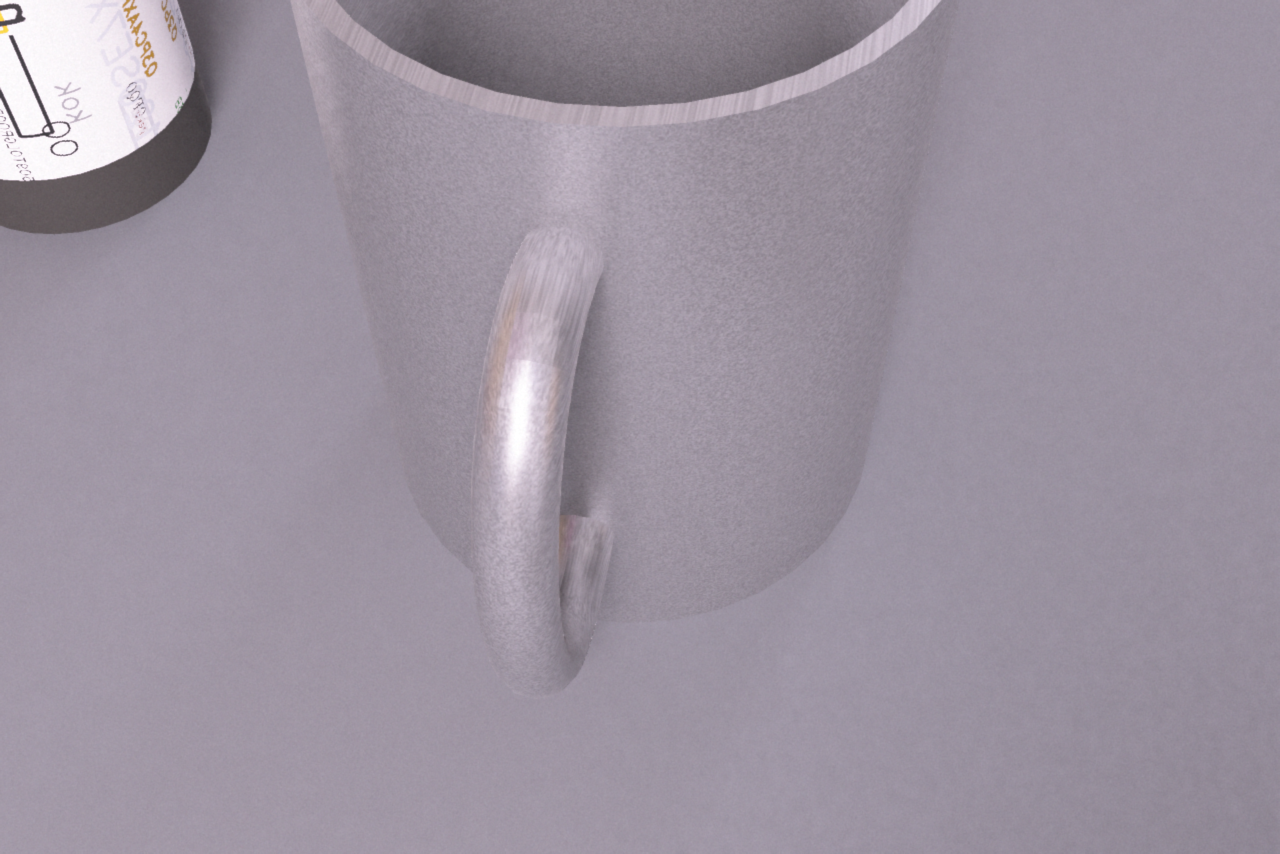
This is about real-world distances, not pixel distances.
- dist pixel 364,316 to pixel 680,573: 8.8 cm
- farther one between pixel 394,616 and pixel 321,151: pixel 321,151
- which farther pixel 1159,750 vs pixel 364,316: pixel 364,316
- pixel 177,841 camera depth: 23.1 cm
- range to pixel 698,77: 26.0 cm
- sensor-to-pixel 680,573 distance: 24.0 cm
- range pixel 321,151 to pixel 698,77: 9.3 cm
